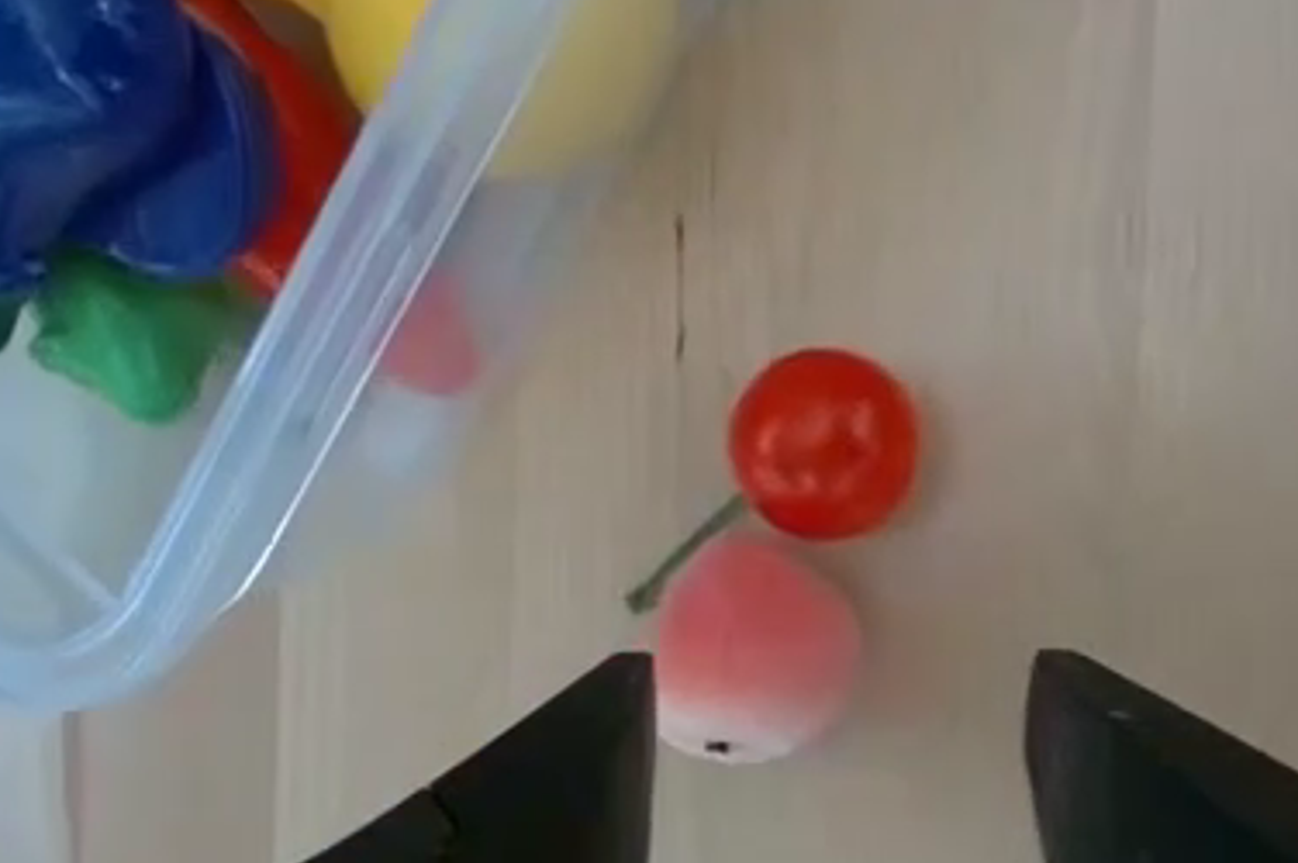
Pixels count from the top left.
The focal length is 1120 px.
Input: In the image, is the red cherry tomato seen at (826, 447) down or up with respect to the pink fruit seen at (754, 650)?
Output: Up
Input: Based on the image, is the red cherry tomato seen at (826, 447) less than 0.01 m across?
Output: Nope
